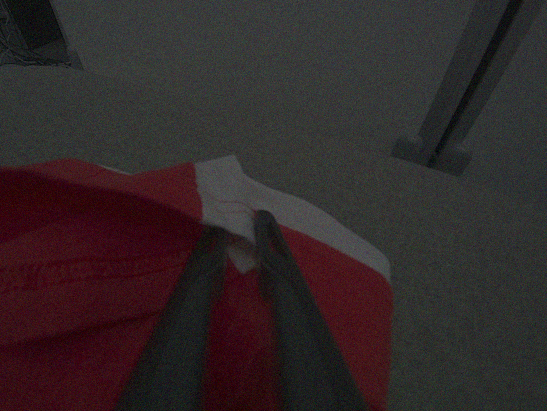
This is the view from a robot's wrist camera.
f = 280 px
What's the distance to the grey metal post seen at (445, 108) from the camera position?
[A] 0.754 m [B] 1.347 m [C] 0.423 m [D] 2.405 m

[C]

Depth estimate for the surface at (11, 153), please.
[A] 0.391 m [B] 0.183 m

[B]

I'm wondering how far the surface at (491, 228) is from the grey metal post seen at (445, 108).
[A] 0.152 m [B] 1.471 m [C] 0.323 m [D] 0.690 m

[C]

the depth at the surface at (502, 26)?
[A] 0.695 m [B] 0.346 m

[B]

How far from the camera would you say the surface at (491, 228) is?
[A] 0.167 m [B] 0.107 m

[A]

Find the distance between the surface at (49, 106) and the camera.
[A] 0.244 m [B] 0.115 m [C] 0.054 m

[A]

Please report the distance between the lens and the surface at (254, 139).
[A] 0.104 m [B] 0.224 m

[B]

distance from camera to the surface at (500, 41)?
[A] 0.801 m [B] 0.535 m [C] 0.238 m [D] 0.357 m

[D]

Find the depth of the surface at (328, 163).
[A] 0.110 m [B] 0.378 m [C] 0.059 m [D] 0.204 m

[D]

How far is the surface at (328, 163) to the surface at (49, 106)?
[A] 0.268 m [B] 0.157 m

[A]

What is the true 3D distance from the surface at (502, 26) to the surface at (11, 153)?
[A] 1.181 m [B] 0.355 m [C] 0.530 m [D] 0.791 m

[C]

